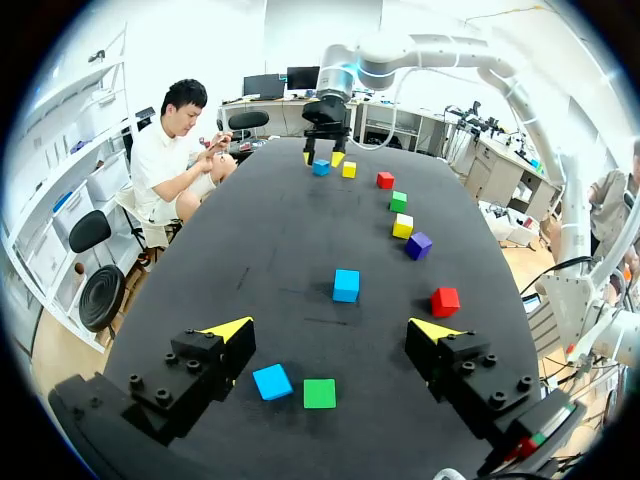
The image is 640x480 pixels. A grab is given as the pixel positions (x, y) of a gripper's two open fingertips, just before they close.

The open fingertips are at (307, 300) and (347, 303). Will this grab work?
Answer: No

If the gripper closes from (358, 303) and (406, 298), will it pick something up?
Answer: No

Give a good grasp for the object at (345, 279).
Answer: [[325, 288], [363, 291]]

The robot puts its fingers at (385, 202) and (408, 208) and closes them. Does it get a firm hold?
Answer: Yes

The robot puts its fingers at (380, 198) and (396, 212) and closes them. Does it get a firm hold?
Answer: No

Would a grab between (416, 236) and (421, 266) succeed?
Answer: Yes

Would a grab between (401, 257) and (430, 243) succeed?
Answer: Yes

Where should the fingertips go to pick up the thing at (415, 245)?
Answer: [[406, 239], [426, 262]]

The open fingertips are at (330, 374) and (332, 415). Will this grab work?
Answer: Yes

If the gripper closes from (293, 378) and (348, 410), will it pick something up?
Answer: No

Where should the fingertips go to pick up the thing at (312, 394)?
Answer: [[306, 421], [333, 368]]

